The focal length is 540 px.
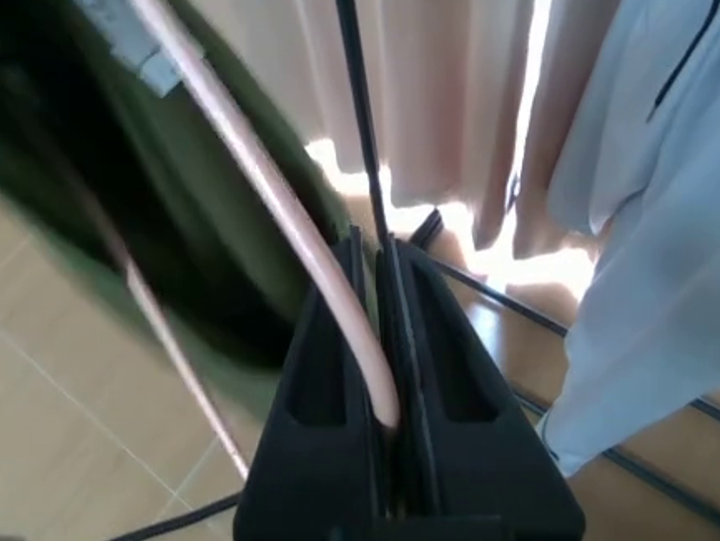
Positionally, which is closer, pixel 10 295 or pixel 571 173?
pixel 571 173

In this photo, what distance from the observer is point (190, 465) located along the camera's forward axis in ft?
3.44

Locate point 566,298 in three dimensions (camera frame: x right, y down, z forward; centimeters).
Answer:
(40.1, 5.6, 108.3)

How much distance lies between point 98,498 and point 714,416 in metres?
1.14

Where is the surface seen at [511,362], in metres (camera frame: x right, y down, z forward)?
(0.290, 0.177, 1.061)

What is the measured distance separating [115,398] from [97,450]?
0.358 ft

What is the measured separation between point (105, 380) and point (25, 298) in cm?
33.3

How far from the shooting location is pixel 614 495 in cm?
90.6

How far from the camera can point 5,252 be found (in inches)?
53.12

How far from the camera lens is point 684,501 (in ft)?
2.91

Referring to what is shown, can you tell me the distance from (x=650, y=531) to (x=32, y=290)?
4.523 feet

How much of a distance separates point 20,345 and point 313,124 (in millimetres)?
854

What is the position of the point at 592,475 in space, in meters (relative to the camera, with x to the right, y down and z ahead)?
(0.395, 0.349, 0.938)

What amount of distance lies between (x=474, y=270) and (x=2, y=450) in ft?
3.57

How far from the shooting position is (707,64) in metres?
0.37

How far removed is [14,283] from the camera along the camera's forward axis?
1.30 m

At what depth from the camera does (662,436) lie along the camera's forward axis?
0.94 metres

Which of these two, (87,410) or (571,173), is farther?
(87,410)

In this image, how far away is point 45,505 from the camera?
3.484 ft

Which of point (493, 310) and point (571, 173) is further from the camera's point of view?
point (493, 310)

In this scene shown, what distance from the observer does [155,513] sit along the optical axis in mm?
1020
